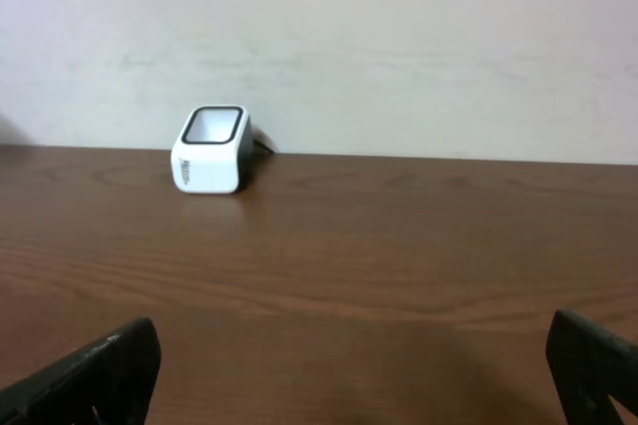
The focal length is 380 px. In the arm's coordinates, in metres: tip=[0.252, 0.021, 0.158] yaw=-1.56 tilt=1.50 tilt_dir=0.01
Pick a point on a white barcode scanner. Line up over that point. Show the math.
White barcode scanner: at (213, 148)
Going straight down, the gripper lands: below the picture
Gap right in the picture ≈ -0.172 m
Gap up in the picture ≈ 0.393 m
Picture right, in the arm's axes = (cos(yaw), sin(yaw)) = (cos(-1.56), sin(-1.56)) = (0.011, -1.000)
Picture up, in the arm's axes = (-sin(yaw), cos(yaw)) = (1.000, 0.011)
Move = gap right × picture right + gap up × picture up = -0.172 × (0.011, -1.000) + 0.393 × (1.000, 0.011) = (0.391, 0.176) m
Target = tip + move = (0.252, 0.021) + (0.391, 0.176) = (0.643, 0.197) m
Length of the move = √(0.391² + 0.176²) = 0.429 m
Lined up already (within 0.02 m)? 0.429 ≥ 0.02, so no
